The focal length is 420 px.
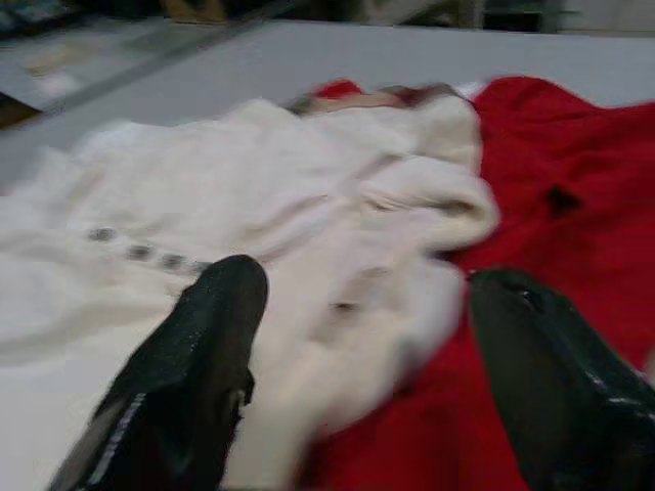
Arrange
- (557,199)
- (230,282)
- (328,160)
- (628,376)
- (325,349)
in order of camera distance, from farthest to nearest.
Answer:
1. (328,160)
2. (557,199)
3. (325,349)
4. (230,282)
5. (628,376)

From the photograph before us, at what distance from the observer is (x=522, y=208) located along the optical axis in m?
0.20

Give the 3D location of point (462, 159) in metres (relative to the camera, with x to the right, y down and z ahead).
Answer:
(0.071, -0.047, 0.226)

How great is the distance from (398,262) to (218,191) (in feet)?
0.41

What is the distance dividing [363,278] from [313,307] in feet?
0.08

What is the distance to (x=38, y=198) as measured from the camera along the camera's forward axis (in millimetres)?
279

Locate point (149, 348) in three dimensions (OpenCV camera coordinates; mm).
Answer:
(-29, 16, 66)

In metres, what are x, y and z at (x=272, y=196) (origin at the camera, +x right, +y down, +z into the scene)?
(-0.033, -0.027, 0.238)

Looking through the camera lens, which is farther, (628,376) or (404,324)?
(404,324)

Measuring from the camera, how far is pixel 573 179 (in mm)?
207

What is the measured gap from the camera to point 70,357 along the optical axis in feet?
0.60

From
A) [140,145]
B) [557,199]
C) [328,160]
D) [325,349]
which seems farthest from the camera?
[140,145]

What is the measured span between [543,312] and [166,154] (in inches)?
11.15

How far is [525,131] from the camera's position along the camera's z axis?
0.795 ft

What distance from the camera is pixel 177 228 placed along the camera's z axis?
0.23m

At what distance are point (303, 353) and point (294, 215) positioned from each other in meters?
0.09

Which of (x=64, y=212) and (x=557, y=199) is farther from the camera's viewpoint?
(x=64, y=212)

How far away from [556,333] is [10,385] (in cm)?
21.0

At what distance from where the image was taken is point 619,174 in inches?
7.88

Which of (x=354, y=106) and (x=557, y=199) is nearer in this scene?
(x=557, y=199)

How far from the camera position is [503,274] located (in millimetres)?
87

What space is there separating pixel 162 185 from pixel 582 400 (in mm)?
261

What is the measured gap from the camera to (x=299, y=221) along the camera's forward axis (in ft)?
0.72
